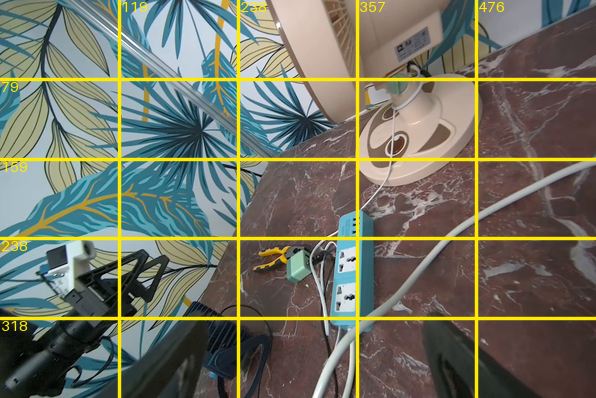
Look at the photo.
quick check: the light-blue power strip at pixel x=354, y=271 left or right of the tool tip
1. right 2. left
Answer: 1
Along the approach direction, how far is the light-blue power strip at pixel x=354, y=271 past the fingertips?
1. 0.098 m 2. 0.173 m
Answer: 2
